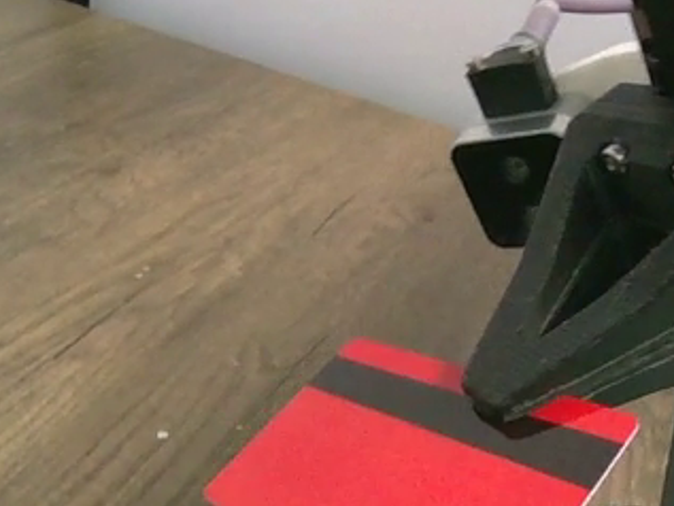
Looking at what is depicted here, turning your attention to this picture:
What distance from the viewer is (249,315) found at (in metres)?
0.475

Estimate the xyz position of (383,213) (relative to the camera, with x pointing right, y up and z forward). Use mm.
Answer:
(34, 28, 593)

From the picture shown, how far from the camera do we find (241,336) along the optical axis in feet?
1.503

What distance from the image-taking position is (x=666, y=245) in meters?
0.156

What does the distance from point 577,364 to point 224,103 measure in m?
0.590

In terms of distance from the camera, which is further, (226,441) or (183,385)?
(183,385)

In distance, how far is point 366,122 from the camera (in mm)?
724

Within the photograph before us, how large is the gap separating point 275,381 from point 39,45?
47.0cm

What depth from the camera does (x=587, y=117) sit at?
19.3 centimetres

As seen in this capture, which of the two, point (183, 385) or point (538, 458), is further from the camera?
point (183, 385)

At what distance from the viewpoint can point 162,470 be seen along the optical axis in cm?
37.4

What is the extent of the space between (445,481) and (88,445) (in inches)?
10.38

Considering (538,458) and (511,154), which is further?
(511,154)

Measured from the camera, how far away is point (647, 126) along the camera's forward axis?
0.587ft

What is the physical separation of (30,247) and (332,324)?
0.599 feet

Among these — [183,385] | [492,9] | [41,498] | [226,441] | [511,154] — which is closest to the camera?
[511,154]

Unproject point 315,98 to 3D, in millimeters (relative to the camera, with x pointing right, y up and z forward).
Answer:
(-17, 137, 749)

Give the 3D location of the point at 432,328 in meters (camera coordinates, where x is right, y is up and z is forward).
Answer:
(0.057, -0.044, 0.488)

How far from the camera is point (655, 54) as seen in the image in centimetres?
18.5

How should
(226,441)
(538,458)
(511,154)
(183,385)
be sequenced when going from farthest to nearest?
(183,385) → (226,441) → (511,154) → (538,458)

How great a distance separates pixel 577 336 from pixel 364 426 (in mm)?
51

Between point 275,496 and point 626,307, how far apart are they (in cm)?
8.3

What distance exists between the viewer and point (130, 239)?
1.721 feet
